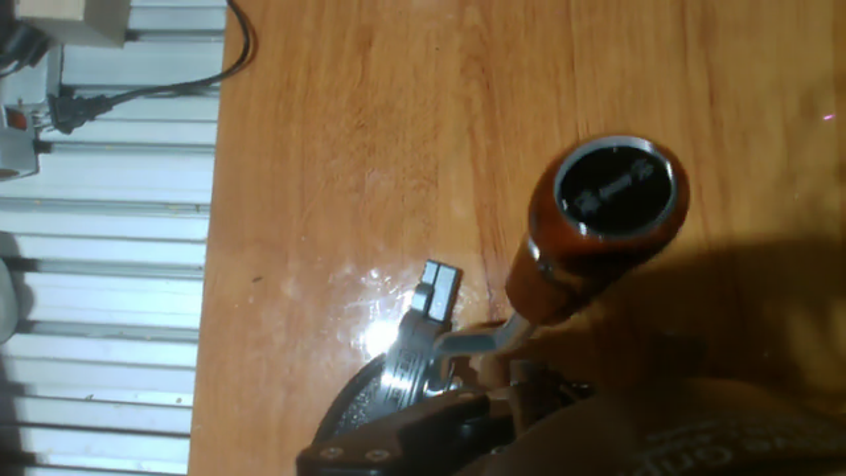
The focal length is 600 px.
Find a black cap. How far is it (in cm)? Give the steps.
Pixel: (615, 180)
Opposite edges: (555, 187), (676, 187)
Size in the image = 676 - 555 = 121 px
Physical size: about 3.2 cm
Distance = focal length * physical size / size in the image = 600 * 3.2 / 121 = 15.9 cm
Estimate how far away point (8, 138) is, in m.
0.423
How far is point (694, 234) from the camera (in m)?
0.410
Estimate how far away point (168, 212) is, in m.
0.440
